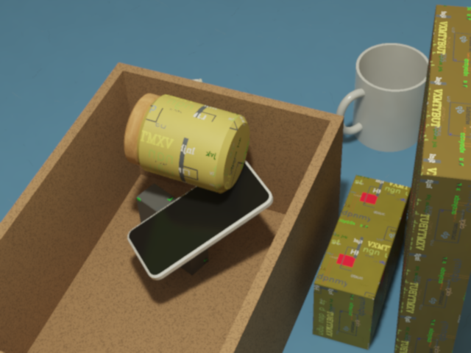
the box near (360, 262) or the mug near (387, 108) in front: the box
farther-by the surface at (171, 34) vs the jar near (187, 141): 406 millimeters
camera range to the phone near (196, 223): 987 millimeters
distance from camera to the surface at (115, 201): 1109 millimeters
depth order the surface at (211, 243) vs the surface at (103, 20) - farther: the surface at (103, 20)
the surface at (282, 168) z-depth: 1050 millimeters
